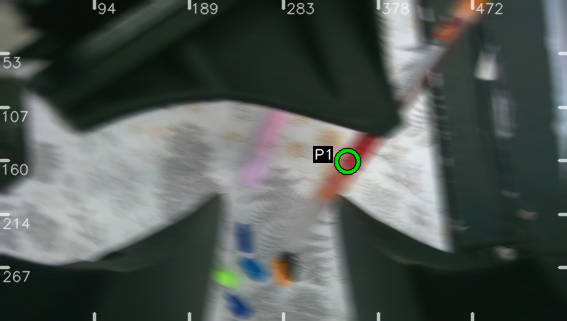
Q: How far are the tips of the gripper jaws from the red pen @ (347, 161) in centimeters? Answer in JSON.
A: {"answer_cm": 4.1}
